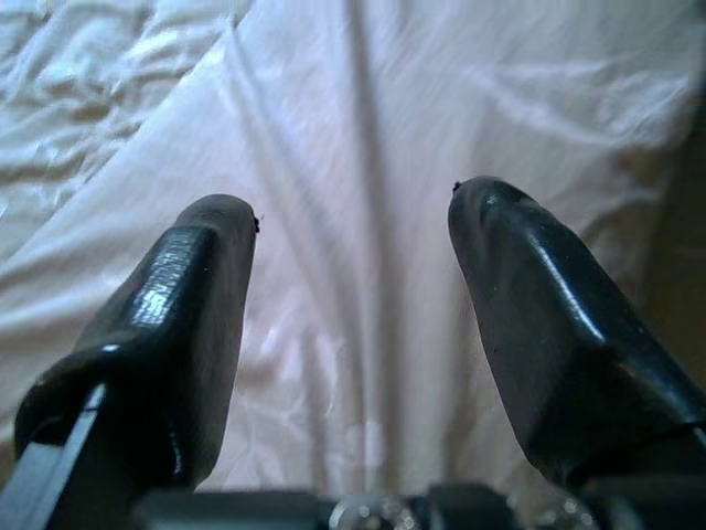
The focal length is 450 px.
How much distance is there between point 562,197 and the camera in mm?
219

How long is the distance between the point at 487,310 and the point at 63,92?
55.7 centimetres

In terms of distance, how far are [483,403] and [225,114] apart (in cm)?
23.9

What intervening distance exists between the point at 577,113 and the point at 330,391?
0.198m

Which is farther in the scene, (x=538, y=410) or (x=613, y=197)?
(x=613, y=197)

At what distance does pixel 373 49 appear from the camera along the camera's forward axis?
294mm

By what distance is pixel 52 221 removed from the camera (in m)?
0.281

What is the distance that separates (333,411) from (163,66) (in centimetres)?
44.4

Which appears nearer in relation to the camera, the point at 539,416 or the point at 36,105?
the point at 539,416

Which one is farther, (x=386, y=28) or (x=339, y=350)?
(x=386, y=28)

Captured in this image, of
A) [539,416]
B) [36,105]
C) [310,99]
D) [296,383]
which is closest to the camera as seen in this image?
[539,416]

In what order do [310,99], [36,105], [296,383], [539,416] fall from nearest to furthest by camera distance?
[539,416]
[296,383]
[310,99]
[36,105]

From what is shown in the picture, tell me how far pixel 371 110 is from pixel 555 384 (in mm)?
236

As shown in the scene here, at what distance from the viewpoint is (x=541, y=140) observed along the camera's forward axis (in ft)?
0.774

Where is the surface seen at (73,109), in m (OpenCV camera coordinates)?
(-0.296, -0.160, 0.466)

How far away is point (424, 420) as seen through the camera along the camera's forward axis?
0.605ft

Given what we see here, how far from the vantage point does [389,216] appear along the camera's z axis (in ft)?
0.759

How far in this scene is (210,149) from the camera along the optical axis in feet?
0.928

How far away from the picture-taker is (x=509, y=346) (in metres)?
0.073

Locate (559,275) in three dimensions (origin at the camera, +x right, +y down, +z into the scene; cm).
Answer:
(2.9, 0.2, 6.2)

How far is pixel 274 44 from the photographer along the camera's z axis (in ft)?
1.054

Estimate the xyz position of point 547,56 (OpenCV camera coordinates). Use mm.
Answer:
(118, -123, 264)

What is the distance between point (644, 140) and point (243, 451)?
0.821 feet
